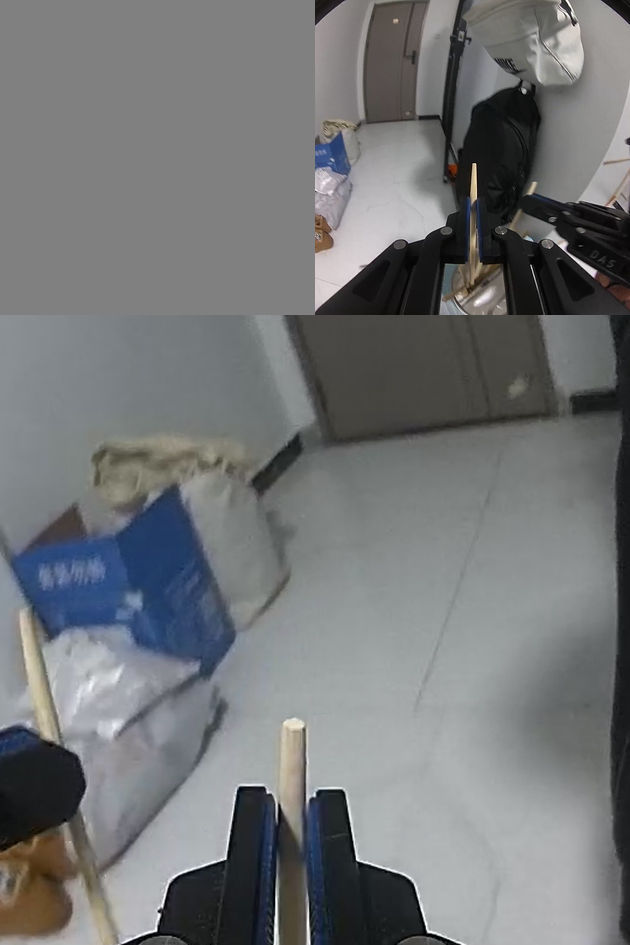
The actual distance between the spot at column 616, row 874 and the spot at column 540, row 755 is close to 0.8 feet.
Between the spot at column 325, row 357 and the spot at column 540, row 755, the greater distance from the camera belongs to the spot at column 325, row 357.
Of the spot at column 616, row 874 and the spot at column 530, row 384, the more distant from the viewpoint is the spot at column 530, row 384.
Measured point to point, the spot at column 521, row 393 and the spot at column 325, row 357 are 2.2 feet apart.
